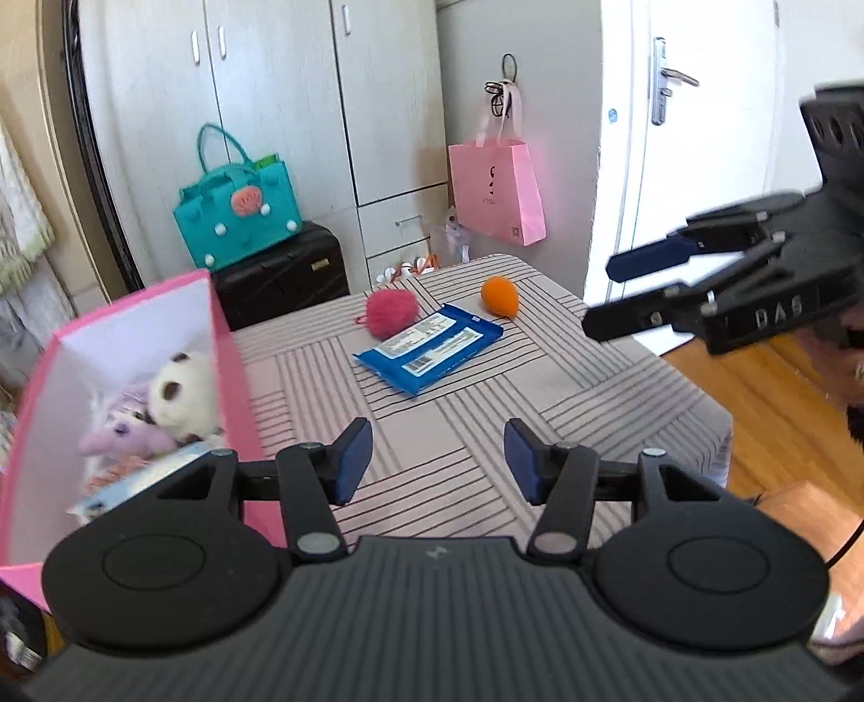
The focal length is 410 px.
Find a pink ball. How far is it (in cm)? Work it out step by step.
Position in the image: (391, 310)
Opposite edges: (365, 314), (418, 314)
Size in the image = 418 - 365 = 53 px
True size ≈ 5.7 cm
Distance = focal length × true size / size in the image = 410 × 5.7 / 53 = 44.1 cm
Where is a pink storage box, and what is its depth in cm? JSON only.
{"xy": [106, 349], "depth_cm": 33.1}
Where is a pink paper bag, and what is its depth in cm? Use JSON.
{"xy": [496, 191], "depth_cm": 101.8}
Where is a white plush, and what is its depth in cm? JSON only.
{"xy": [184, 405], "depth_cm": 28.9}
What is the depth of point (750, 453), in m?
0.959
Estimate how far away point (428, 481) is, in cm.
29.2
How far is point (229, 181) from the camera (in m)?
0.838
